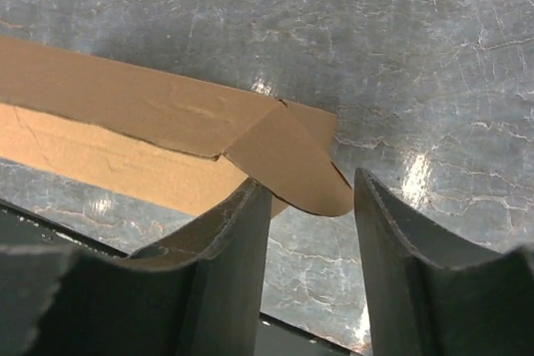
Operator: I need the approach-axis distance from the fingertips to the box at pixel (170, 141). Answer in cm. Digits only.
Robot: 1.7
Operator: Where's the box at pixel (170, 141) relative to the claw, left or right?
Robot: left
